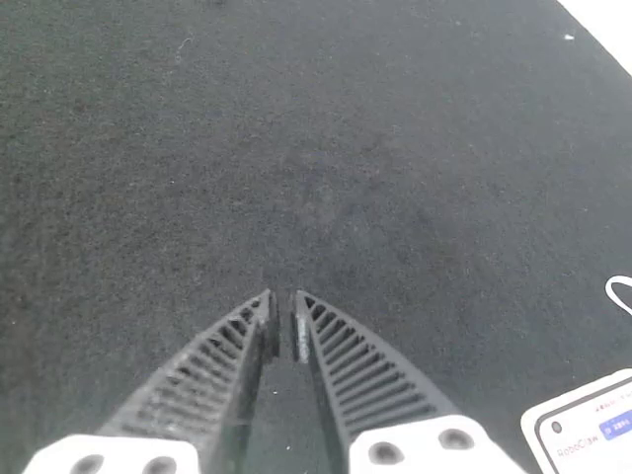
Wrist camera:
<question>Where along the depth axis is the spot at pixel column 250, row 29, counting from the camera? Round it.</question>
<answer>In this image, the depth of the spot at pixel column 250, row 29 is roughly 31 centimetres.</answer>
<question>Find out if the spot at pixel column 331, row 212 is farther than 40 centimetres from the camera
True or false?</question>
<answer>False.</answer>
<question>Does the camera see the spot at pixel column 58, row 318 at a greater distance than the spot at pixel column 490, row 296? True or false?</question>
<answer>False.</answer>
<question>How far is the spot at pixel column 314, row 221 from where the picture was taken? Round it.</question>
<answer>The z-distance from the camera to the spot at pixel column 314, row 221 is 25 centimetres.</answer>
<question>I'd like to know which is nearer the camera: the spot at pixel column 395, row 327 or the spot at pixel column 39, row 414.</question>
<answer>Of the spot at pixel column 395, row 327 and the spot at pixel column 39, row 414, the shallower in depth is the spot at pixel column 39, row 414.</answer>
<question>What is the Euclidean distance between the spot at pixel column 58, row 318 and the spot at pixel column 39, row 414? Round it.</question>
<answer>The direct distance between the spot at pixel column 58, row 318 and the spot at pixel column 39, row 414 works out to 4 centimetres.</answer>
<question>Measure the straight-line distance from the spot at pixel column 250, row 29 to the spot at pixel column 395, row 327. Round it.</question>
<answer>As the crow flies, the spot at pixel column 250, row 29 to the spot at pixel column 395, row 327 is 22 centimetres.</answer>
